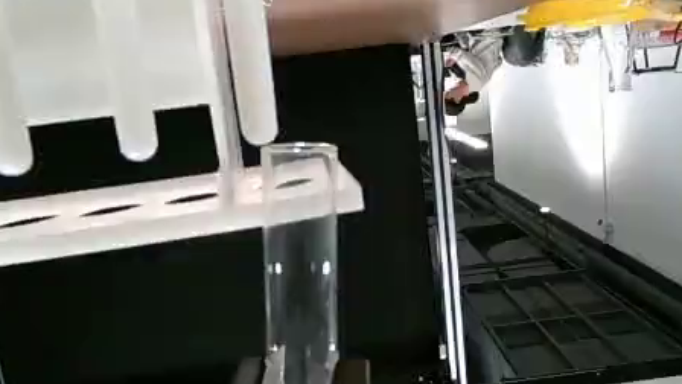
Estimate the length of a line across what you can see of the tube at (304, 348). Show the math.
True size ≈ 1.7 cm
Opposite edges: (267, 348), (337, 348)
Apparent size = 337 − 267 = 70 px
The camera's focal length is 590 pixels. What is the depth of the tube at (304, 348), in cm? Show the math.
Distance = focal length × true size ÷ apparent size = 590 × 1.7 ÷ 70 = 14.3 cm
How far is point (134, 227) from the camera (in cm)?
15.4
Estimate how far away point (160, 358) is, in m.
1.46
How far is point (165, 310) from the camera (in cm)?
143.9
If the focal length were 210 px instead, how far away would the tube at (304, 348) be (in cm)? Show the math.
Distance = focal length × true size ÷ apparent size = 210 × 1.7 ÷ 70 = 5.1 cm
